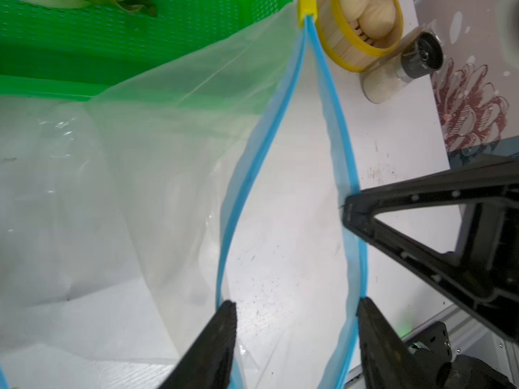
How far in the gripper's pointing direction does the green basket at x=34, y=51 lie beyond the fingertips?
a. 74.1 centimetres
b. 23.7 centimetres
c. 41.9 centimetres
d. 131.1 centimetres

b.

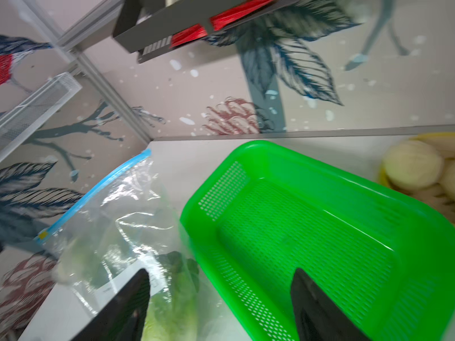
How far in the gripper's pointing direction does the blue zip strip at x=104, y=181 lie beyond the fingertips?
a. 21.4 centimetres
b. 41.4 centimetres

a.

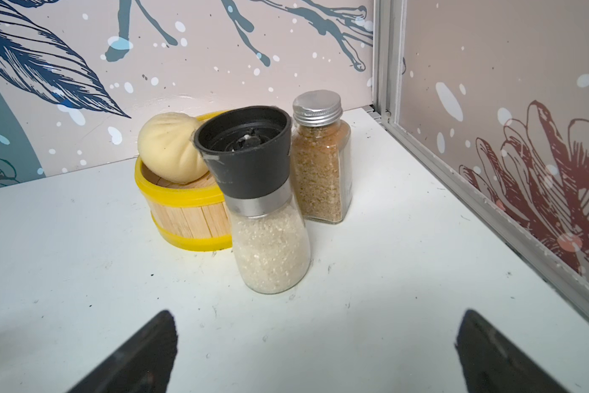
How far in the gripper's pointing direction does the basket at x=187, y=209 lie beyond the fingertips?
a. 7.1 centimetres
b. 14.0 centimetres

b.

